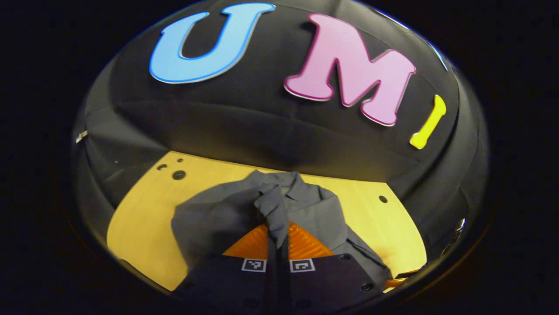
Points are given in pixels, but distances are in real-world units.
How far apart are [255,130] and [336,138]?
23.9cm

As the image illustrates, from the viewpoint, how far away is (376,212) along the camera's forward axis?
0.407m

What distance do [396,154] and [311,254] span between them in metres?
0.590

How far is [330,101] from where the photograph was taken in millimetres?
301

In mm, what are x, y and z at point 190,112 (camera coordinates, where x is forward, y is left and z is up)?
(323, 257, 158)

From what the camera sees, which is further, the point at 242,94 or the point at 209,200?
the point at 209,200

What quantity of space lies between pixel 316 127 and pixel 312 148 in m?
0.087

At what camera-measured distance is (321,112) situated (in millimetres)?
327

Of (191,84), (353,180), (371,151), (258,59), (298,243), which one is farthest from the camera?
(353,180)

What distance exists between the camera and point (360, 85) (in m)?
0.257

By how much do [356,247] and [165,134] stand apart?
2.498 feet

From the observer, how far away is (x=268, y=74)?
0.842ft

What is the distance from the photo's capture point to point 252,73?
25.4 centimetres

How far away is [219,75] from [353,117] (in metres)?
0.367

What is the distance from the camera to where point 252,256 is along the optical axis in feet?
0.247

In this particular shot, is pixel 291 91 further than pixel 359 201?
No

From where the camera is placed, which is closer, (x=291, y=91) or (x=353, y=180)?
(x=291, y=91)

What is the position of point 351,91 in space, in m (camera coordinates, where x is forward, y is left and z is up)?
(0.272, -0.179, 0.192)

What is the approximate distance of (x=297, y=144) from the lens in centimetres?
41.8

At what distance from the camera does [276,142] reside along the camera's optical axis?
416mm

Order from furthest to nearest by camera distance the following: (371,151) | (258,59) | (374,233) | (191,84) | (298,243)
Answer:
(371,151), (374,233), (191,84), (258,59), (298,243)

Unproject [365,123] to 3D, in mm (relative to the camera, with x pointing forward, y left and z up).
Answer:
(341, -252, 124)

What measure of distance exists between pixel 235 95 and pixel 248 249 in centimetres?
34.1
